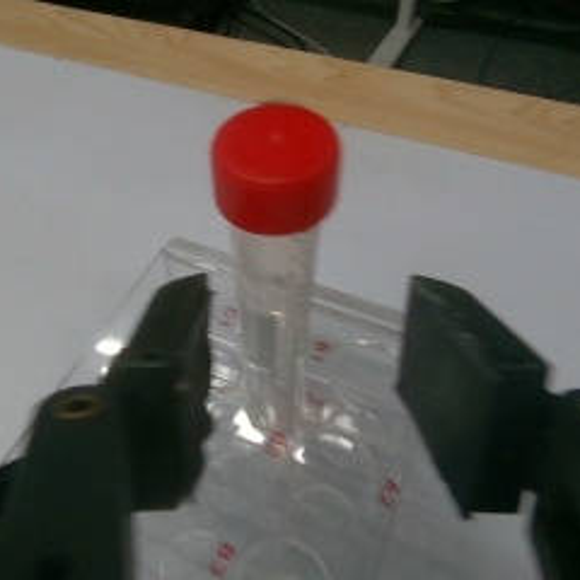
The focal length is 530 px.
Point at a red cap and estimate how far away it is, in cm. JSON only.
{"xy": [276, 141], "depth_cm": 8.1}
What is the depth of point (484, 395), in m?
0.072
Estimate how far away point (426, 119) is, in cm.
31.8
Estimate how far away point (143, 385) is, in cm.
7.5
